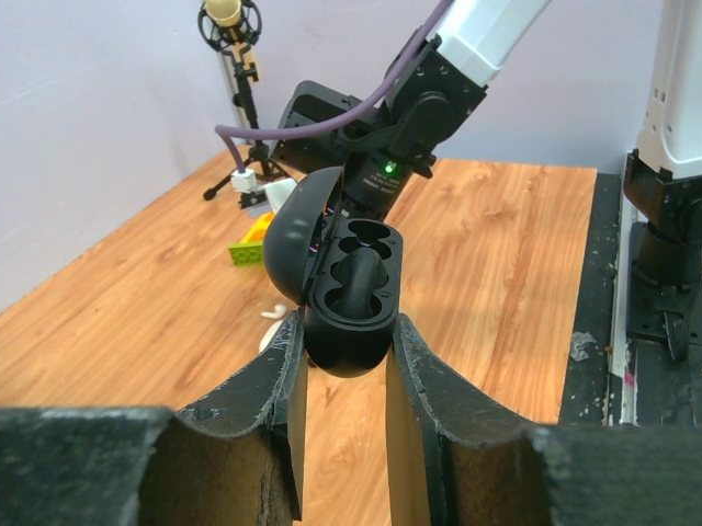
Which one's nearer, pixel (x=177, y=230) or pixel (x=161, y=378)?

pixel (x=161, y=378)

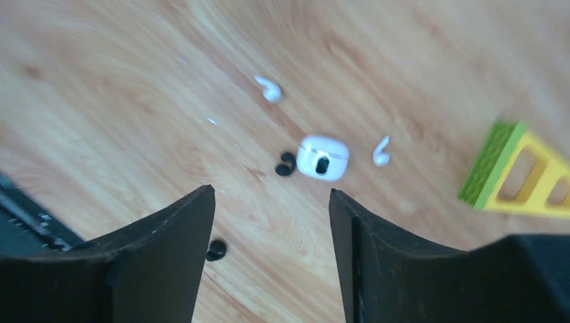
Which one's nearer, pixel (x=217, y=196) or pixel (x=390, y=237)?

pixel (x=390, y=237)

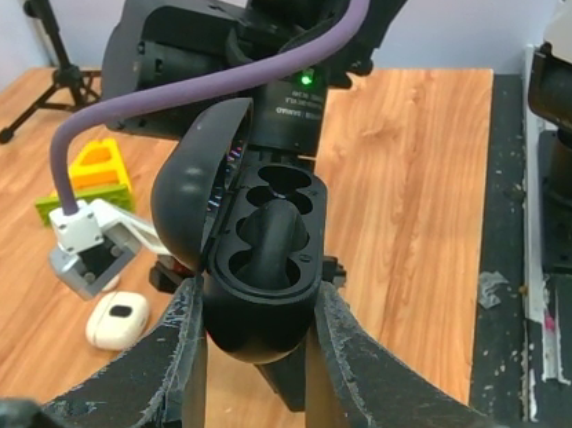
Which one's nearer, pixel (x=472, y=185) or pixel (x=540, y=241)?

pixel (x=540, y=241)

